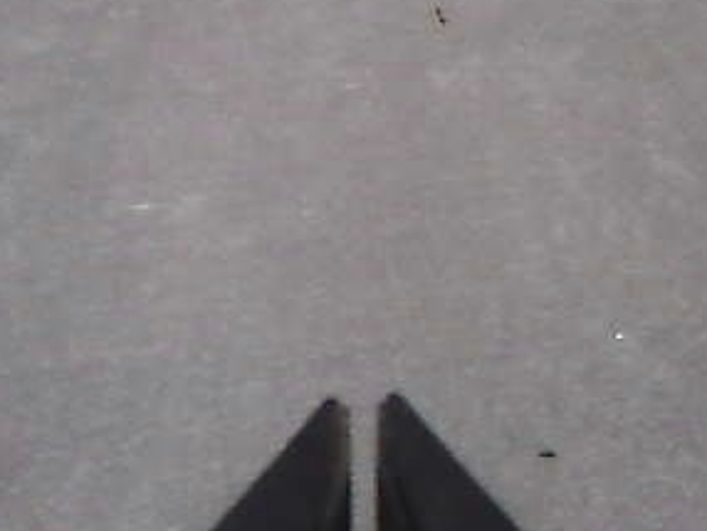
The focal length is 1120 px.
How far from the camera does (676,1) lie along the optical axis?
468 millimetres

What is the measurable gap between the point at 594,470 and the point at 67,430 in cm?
13.4

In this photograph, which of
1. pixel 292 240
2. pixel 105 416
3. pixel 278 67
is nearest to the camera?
pixel 105 416

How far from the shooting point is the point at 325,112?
41.6 centimetres

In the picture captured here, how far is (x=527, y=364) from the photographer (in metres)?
0.303

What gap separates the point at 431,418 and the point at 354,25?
231 mm

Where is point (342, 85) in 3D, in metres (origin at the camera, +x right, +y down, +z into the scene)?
(-0.004, -0.070, 0.431)

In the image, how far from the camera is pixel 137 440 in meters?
0.293

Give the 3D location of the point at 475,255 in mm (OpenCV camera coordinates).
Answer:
(37, -3, 341)

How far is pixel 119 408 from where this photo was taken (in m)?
0.303

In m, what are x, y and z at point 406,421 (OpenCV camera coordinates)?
(0.005, 0.016, 0.117)

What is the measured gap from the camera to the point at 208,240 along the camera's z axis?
1.174 feet

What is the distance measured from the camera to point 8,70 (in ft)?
1.515

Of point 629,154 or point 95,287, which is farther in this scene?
point 629,154

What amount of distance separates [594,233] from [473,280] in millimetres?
44

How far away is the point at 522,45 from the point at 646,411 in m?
0.203

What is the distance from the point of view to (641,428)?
0.282 m

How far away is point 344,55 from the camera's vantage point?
0.451 meters

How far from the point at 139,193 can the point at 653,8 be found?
0.231 meters

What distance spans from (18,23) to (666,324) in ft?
1.074

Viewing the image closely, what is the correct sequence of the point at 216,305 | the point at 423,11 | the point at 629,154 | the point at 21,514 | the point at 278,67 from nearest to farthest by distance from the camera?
the point at 21,514 → the point at 216,305 → the point at 629,154 → the point at 278,67 → the point at 423,11

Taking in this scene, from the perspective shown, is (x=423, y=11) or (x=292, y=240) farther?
(x=423, y=11)

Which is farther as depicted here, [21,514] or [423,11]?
[423,11]
